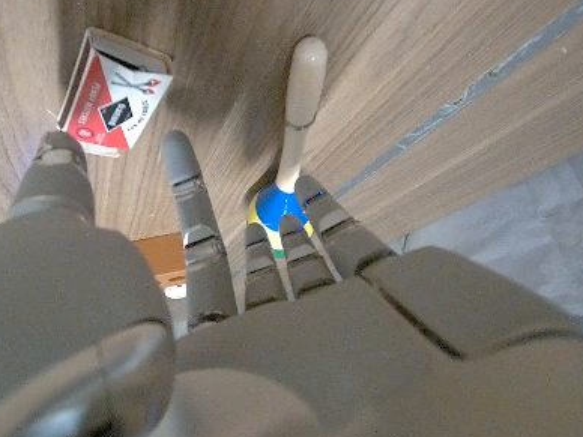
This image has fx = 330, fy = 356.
Q: Does pixel 287,69 sit beyond the 10 cm mark from the camera?
A: yes
Q: Does pixel 157,135 sit beyond the 40 cm mark from the camera?
A: no
Q: Does pixel 281,69 sit beyond the 12 cm mark from the camera?
A: yes
Q: Does pixel 307,150 sit beyond the 12 cm mark from the camera?
A: yes
Q: Does pixel 376,223 sit beyond the 35 cm mark from the camera?
A: yes
Q: Does pixel 113,5 sit beyond the 30 cm mark from the camera?
A: no
